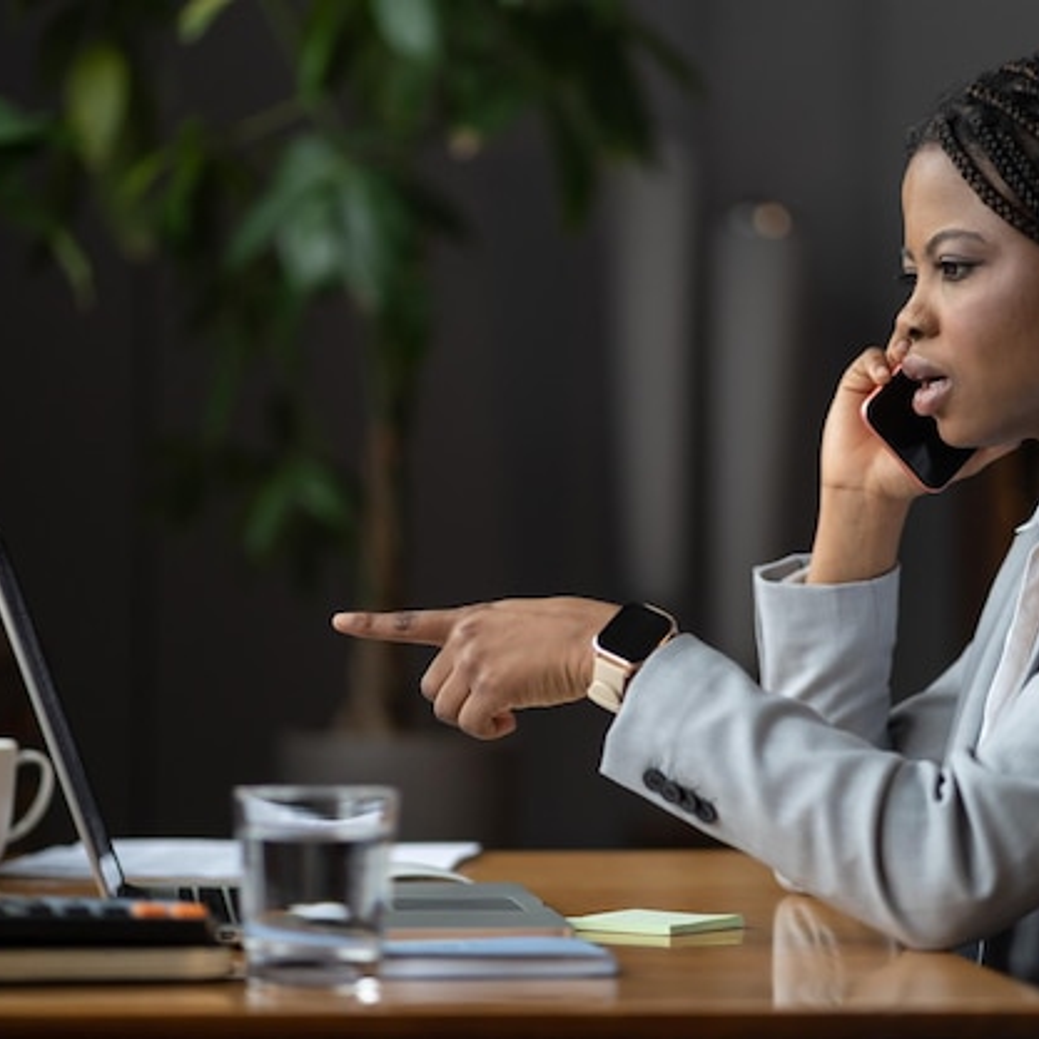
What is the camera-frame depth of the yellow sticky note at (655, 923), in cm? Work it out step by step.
Edge pixels: (567, 919), (742, 926)
Real span across the view ~ 10.6 cm
Apparent span = sqrt((742 - 567)**2 + (926 - 919)**2) = 175 px
Focal length ~ 6310 px
Depth = focal length * real span / apparent span = 6310 * 10.6 / 175 = 382.2 cm
